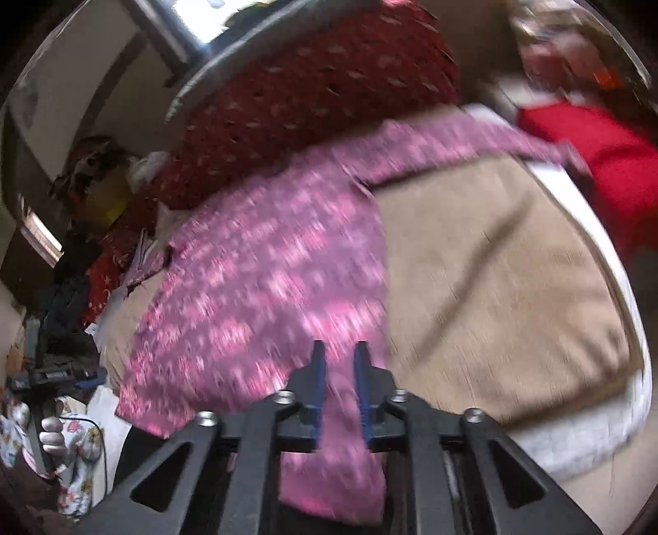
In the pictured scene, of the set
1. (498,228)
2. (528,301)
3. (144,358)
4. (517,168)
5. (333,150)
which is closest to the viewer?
(528,301)

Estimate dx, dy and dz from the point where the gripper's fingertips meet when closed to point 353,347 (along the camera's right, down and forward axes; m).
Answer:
(0.015, 0.018, 0.074)

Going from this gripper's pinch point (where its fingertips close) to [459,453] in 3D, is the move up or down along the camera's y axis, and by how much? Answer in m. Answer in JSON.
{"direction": "down", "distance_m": 0.018}

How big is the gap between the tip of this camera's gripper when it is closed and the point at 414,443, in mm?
77

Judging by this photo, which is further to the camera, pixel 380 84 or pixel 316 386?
pixel 380 84

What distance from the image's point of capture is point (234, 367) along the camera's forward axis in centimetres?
24.1

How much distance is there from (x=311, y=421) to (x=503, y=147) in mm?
387

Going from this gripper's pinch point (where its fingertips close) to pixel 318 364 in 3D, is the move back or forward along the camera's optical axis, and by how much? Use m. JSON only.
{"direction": "back", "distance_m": 0.025}

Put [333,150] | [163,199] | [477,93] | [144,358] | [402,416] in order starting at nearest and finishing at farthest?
1. [402,416]
2. [144,358]
3. [333,150]
4. [477,93]
5. [163,199]

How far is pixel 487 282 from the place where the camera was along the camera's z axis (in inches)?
7.51

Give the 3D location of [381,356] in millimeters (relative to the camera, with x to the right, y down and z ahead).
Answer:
(37, 59, 189)

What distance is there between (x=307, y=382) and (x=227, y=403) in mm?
190

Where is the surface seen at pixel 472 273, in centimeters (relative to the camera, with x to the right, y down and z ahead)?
(12.0, -0.6, 19.6)

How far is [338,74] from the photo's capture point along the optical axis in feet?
1.456

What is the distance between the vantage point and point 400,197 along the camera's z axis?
0.970 ft

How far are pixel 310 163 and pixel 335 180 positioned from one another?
11.9 centimetres

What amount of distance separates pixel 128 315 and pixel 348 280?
1.890ft

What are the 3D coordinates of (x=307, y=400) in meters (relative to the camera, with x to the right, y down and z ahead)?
(-0.009, 0.041, 0.080)

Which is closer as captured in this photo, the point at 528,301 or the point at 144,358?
the point at 528,301

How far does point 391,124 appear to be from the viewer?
38.4cm

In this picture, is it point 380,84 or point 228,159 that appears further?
point 228,159

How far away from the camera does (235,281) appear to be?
0.330 m

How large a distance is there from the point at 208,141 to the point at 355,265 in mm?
648

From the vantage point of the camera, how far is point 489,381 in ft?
0.493

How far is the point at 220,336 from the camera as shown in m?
0.274

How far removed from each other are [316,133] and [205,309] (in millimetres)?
510

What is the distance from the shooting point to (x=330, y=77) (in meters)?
0.451
